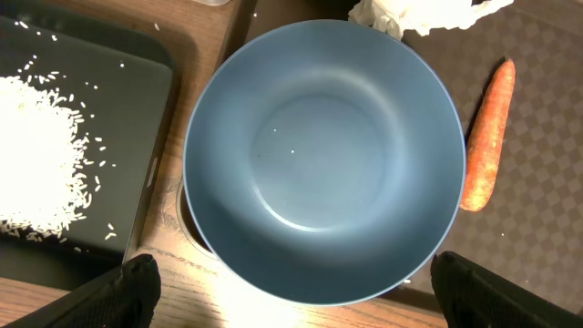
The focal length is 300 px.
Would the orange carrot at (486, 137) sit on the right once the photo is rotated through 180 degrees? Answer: No
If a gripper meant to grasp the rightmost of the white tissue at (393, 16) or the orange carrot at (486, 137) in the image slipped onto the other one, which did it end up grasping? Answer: The white tissue
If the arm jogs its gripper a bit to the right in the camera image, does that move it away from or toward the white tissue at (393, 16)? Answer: Toward
